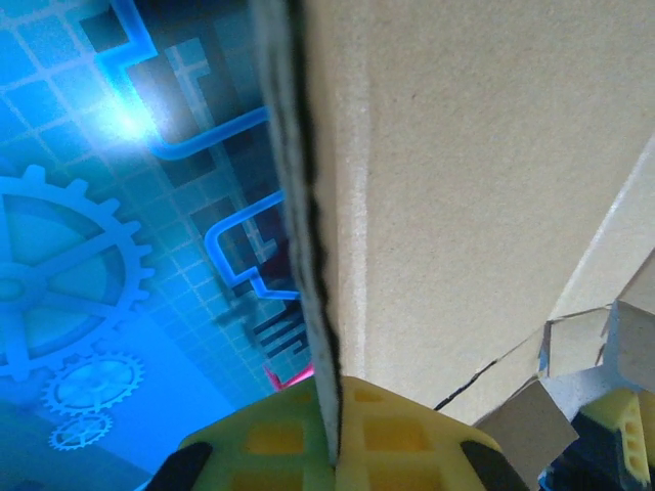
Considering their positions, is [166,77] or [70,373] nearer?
[166,77]

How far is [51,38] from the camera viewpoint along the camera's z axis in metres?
0.311

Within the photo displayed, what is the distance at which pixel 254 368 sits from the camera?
73.7 cm

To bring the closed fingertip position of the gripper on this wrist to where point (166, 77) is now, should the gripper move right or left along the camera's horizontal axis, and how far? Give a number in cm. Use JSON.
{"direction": "left", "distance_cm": 15.3}

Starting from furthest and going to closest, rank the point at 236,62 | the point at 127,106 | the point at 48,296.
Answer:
1. the point at 48,296
2. the point at 236,62
3. the point at 127,106

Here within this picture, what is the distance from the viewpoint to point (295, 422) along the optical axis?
0.072 m

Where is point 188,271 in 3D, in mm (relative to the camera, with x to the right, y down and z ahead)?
(-184, 29, 524)

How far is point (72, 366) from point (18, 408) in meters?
0.082

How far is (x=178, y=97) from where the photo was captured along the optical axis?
38.9 cm

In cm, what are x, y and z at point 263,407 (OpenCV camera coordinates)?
(-1.2, 2.9, 7.4)

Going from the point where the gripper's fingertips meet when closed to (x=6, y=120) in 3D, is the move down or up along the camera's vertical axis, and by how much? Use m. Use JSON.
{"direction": "up", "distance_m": 0.141}

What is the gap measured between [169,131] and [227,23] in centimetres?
11.8

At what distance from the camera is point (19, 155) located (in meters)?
0.346

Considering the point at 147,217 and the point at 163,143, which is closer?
the point at 163,143

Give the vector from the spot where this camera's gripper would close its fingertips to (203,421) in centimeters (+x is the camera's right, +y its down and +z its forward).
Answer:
(-23.9, 29.1, 66.0)

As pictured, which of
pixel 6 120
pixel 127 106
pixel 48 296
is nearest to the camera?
pixel 6 120

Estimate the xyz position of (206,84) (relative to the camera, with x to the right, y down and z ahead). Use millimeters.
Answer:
(-121, -163, 394)

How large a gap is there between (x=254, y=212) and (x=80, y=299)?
228 millimetres

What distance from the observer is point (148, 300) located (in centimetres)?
51.7

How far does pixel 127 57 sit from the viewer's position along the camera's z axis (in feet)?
1.134

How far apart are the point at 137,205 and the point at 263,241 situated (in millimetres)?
178

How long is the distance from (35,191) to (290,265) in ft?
1.116

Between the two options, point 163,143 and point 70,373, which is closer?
point 163,143

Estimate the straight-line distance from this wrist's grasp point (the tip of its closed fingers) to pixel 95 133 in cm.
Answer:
37.9

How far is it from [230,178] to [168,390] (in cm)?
38.3

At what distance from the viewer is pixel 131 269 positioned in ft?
1.560

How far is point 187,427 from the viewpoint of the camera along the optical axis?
0.735 meters
